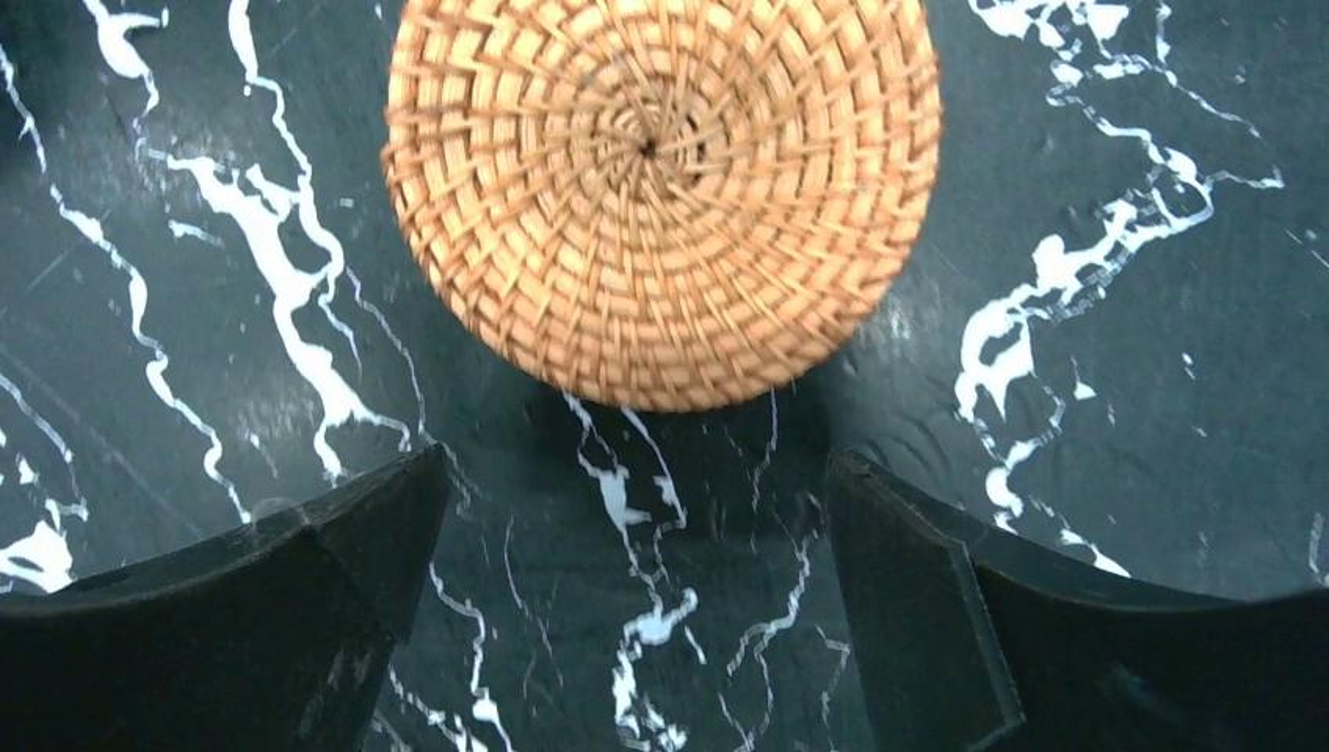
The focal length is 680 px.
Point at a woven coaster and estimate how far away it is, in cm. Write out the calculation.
Location: (662, 155)
Edge pixels: (392, 205), (927, 205)
Span in the image = 927 - 392 = 535 px
Physical span ≈ 10.6 cm
Distance = focal length × physical span / span in the image = 680 × 10.6 / 535 = 13.5 cm
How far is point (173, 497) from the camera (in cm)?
16.9
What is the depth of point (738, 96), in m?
0.127
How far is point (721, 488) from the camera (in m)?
0.163
